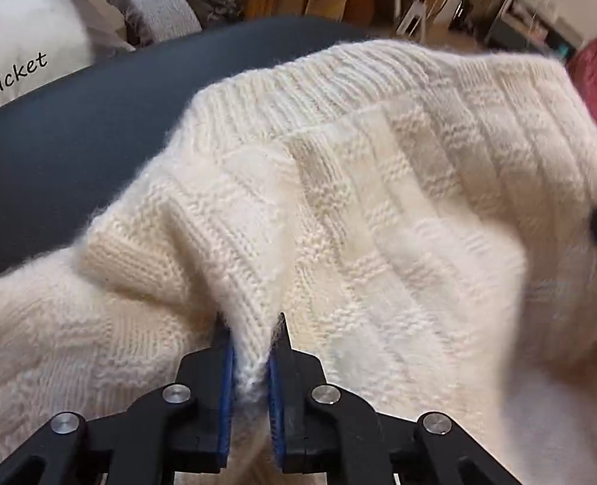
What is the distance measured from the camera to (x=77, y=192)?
0.172 m

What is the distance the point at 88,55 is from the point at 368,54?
0.431m

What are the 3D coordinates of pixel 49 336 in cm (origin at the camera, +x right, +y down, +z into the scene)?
(-8.9, 3.6, 10.6)

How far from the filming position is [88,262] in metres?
0.117

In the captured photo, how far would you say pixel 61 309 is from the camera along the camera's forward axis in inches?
4.37

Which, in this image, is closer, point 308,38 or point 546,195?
point 546,195

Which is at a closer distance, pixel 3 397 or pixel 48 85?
pixel 3 397

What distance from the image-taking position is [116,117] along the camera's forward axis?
0.202 meters

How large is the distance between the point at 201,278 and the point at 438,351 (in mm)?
90

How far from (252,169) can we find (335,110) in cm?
5.0

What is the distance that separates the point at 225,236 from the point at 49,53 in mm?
470

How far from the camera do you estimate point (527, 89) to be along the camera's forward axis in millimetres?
146

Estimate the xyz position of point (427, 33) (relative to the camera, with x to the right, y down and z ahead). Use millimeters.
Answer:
(698, -1039, 1556)

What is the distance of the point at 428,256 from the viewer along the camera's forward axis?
144 mm

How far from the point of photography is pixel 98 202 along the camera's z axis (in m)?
0.173

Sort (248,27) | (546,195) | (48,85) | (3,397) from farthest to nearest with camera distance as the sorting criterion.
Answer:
(248,27) > (48,85) > (546,195) > (3,397)

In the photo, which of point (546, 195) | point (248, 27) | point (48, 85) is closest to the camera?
point (546, 195)

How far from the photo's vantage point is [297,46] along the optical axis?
0.293 m

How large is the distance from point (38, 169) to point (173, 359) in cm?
15.0

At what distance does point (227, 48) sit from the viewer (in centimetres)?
26.5

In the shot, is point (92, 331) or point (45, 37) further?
point (45, 37)

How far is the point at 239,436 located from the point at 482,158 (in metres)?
0.151

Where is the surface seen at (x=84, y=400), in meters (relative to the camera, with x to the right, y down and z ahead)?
(-0.072, 0.056, 0.101)
